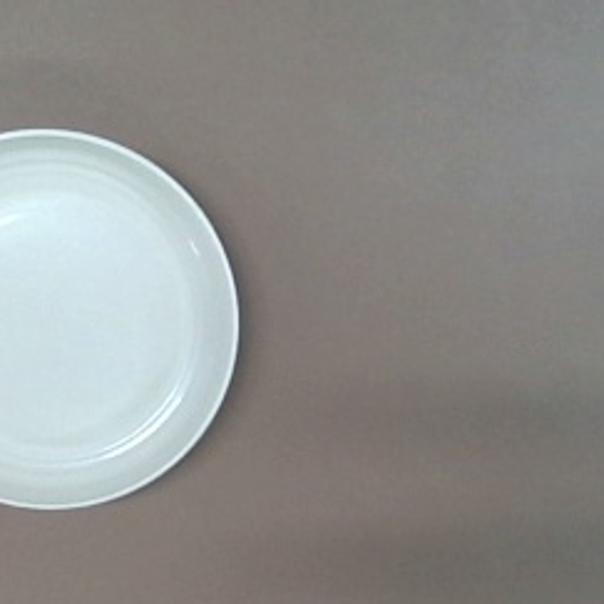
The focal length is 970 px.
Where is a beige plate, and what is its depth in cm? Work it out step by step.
Pixel: (48, 321)
Opposite edges: (47, 130), (47, 508)
Span in pixels = 508 − 130 = 378 px
True span ≈ 19.9 cm
Distance = focal length × true span ÷ span in pixels = 970 × 19.9 ÷ 378 = 51.1 cm
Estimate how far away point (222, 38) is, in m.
0.487
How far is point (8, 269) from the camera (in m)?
0.510
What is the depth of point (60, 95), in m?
0.493
